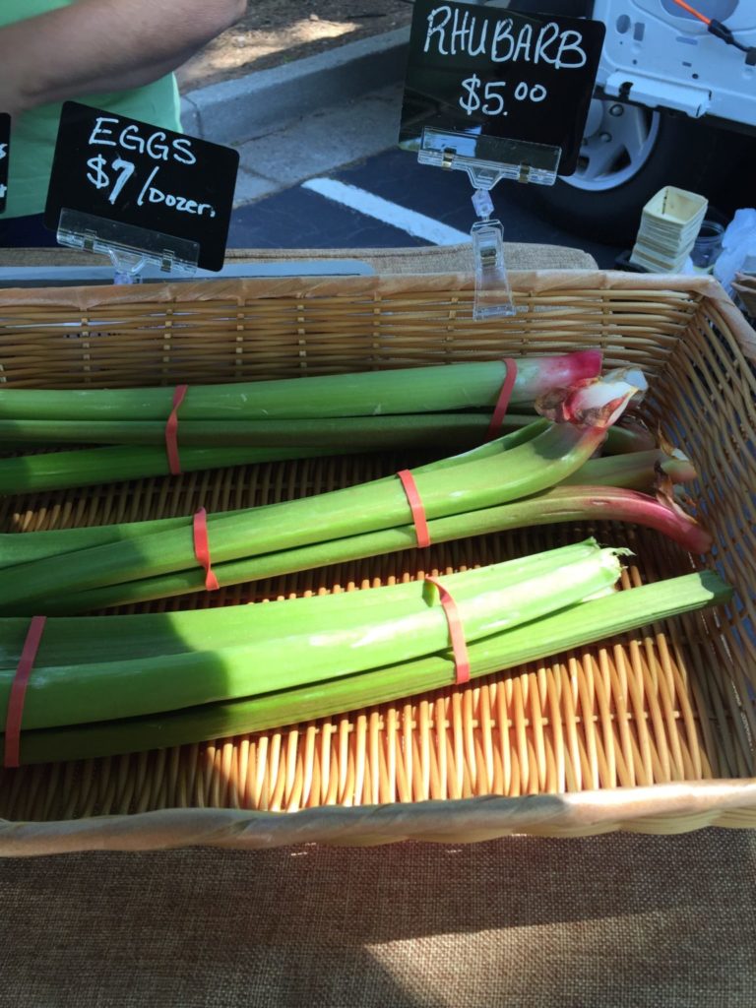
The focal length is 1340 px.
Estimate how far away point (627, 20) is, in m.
0.945
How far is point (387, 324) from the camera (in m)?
0.690
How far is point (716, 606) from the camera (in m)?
0.648
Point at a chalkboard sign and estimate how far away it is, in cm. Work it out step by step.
Pixel: (143, 178)
Endpoints: (56, 146), (229, 211)
Apparent size = sqrt((229 - 56)**2 + (211 - 146)**2) = 185 px
True size ~ 9.3 cm
Depth = focal length * true size / apparent size = 1340 * 9.3 / 185 = 67.4 cm
